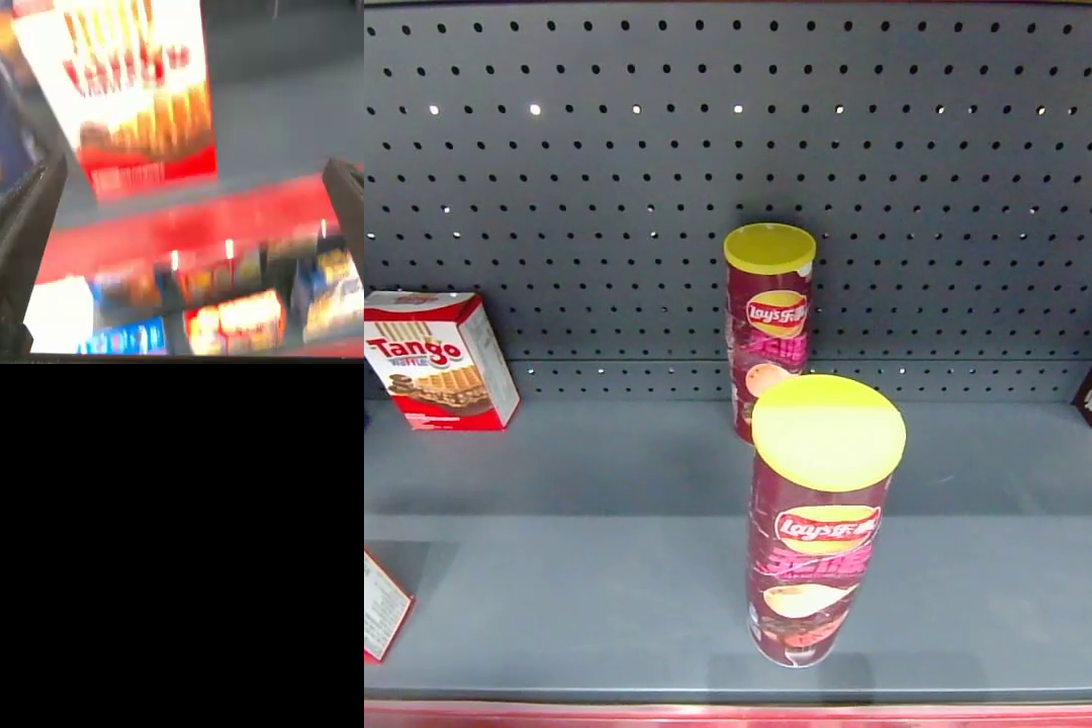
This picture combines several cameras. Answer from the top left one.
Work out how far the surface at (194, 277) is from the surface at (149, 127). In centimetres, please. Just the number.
39.2
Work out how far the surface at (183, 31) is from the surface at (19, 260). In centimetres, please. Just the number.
14.3
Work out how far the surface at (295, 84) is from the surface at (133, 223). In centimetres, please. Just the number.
20.3
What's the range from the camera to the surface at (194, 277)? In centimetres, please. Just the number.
55.1
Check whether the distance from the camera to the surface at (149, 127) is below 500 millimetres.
Yes.
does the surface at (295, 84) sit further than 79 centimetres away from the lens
No.
